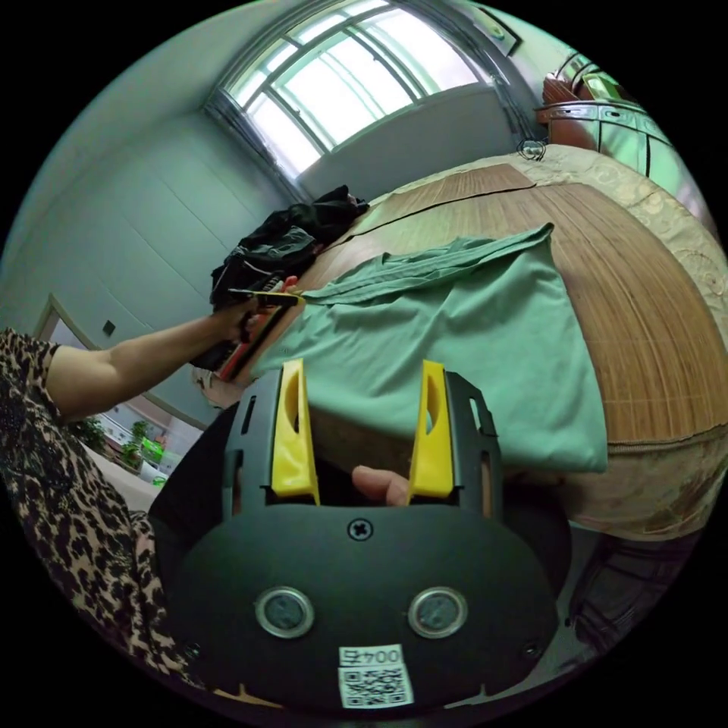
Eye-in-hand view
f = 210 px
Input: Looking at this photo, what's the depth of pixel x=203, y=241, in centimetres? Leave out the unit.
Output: 162.8
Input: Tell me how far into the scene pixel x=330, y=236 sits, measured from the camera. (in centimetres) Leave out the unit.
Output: 106.1
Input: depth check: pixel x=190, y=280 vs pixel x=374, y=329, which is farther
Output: pixel x=190, y=280
